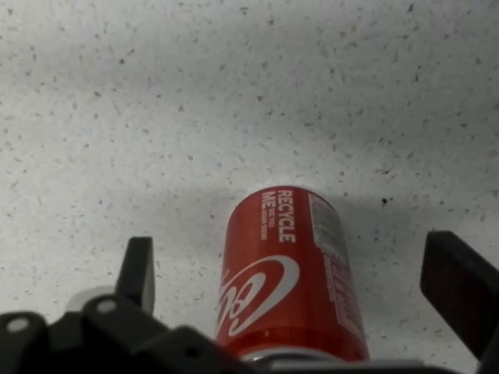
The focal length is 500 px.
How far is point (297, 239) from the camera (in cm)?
20.4
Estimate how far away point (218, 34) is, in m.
0.21
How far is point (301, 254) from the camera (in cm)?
19.6
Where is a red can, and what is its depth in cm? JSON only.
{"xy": [288, 317], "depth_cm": 16.7}
